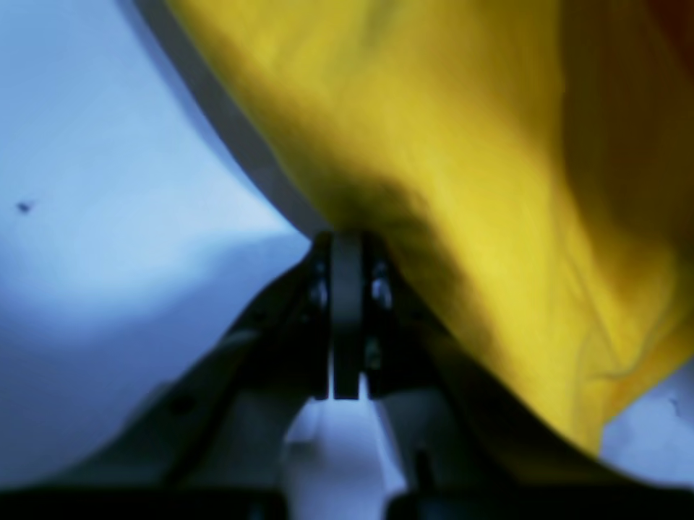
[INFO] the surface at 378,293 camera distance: 94mm
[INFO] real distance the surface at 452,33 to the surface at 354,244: 72mm
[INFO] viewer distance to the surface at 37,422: 102mm
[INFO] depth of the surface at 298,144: 108mm
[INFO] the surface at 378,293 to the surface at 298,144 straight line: 47mm
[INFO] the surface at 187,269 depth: 109mm
